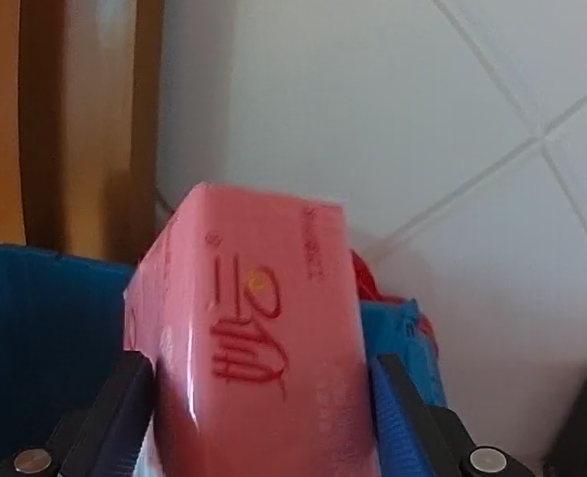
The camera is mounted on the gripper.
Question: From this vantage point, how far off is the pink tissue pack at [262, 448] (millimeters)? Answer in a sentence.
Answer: From the lens, the pink tissue pack at [262, 448] is about 91 mm away.

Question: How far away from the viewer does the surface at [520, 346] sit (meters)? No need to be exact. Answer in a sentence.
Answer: The range from the camera to the surface at [520, 346] is 0.56 m.

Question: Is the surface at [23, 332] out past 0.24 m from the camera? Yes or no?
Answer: yes

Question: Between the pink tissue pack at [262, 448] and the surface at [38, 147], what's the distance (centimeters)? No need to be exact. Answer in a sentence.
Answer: distance from the pink tissue pack at [262, 448] to the surface at [38, 147] is roughly 47 cm

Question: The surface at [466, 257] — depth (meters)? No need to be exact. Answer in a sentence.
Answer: The surface at [466, 257] sits 0.54 m from the camera.

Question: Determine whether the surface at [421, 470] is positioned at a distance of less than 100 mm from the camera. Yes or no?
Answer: yes

